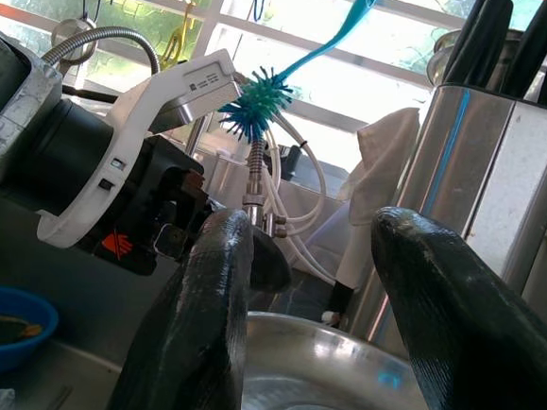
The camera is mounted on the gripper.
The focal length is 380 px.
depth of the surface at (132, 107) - 16.0cm
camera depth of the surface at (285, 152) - 64.6cm
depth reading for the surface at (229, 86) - 18.5cm
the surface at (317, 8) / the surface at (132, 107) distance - 58.4cm
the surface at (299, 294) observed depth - 47.9cm
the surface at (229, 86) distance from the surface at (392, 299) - 13.3cm
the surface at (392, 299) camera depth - 9.4cm
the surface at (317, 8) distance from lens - 64.3cm
